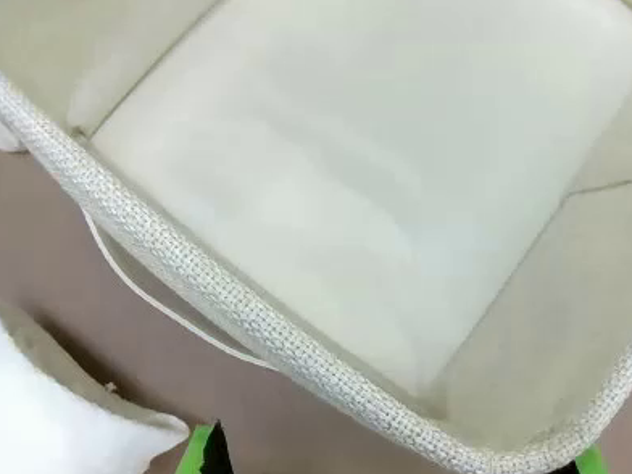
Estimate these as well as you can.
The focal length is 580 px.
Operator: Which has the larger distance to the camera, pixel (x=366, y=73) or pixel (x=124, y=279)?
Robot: pixel (x=366, y=73)
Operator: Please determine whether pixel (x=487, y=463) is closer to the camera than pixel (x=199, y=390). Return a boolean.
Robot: true
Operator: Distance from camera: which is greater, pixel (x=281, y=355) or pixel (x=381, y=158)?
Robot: pixel (x=381, y=158)
